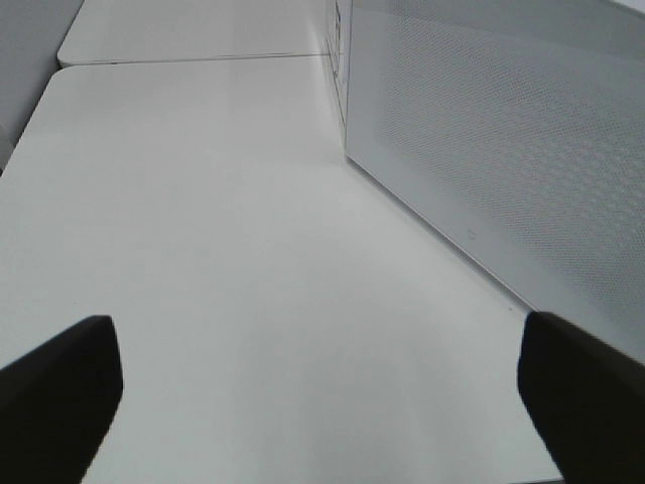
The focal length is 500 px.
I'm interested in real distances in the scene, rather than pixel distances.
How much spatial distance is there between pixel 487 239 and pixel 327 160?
7.62 inches

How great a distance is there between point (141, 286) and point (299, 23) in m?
0.471

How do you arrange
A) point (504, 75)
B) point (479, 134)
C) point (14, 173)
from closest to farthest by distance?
point (504, 75)
point (479, 134)
point (14, 173)

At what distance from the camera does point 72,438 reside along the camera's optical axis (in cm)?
9.9

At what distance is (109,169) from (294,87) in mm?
237

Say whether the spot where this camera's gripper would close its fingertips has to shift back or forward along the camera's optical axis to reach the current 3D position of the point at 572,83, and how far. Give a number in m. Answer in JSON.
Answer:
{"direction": "forward", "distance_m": 0.155}

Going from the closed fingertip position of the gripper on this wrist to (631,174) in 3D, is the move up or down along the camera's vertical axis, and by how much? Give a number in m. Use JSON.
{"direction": "up", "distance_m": 0.056}

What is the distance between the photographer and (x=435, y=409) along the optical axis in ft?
1.136

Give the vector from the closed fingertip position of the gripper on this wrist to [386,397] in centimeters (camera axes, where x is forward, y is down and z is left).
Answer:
(23.2, 9.4, -4.6)

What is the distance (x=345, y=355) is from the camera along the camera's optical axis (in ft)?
1.228

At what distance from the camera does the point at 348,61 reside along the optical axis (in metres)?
0.452

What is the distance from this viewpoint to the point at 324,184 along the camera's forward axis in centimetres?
50.0

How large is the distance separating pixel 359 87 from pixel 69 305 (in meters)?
0.309

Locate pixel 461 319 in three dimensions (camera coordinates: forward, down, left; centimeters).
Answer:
(39.4, 7.8, -11.1)

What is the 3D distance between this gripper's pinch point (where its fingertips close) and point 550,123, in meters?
0.242

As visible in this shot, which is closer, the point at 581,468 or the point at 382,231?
the point at 581,468

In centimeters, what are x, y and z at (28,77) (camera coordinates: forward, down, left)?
(60.1, -17.1, 34.9)

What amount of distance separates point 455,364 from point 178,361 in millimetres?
205

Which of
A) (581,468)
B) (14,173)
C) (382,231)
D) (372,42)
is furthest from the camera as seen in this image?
(14,173)

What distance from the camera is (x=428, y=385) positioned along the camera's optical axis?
35.8cm

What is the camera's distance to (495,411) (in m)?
0.345

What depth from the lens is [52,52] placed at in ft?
2.185

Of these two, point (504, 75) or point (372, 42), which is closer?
point (504, 75)

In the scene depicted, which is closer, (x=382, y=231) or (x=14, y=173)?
(x=382, y=231)

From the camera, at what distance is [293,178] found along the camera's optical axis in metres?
0.505

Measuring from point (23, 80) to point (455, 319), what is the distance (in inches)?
21.71

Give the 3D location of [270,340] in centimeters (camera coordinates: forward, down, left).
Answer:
(38.4, 9.3, 3.9)
